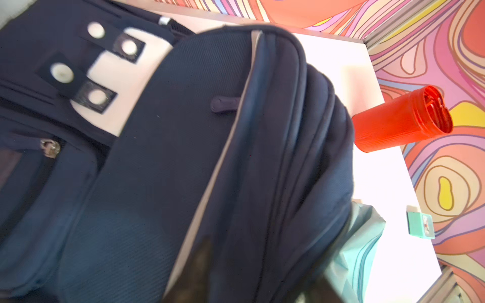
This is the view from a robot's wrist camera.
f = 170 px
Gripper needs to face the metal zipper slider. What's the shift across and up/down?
Left: 6.3in, up: 1.0in
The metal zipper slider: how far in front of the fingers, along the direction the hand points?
2.5in
